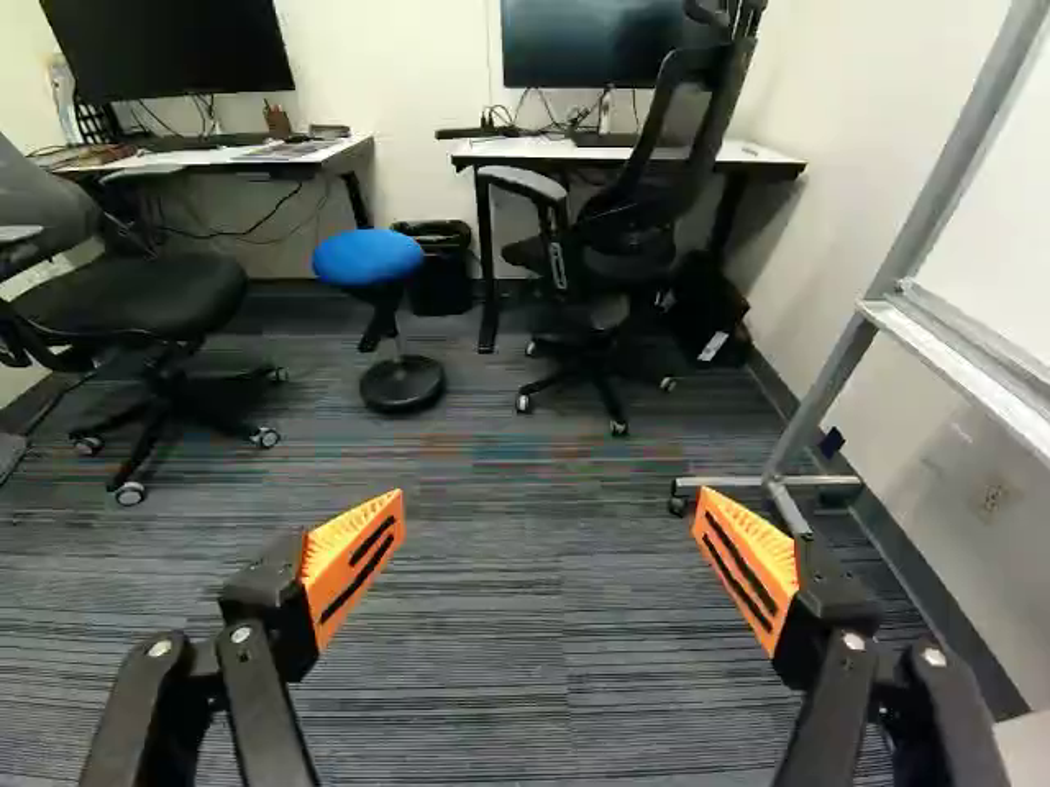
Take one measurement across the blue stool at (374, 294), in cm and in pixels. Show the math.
Physical size ≈ 59.8 cm
Opposite edges: (364, 230), (393, 412)
Apparent size = sqrt((393 - 364)^2 + (412 - 230)^2) = 184 px
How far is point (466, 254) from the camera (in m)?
1.954
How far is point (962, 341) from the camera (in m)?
0.596
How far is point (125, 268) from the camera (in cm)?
111.7
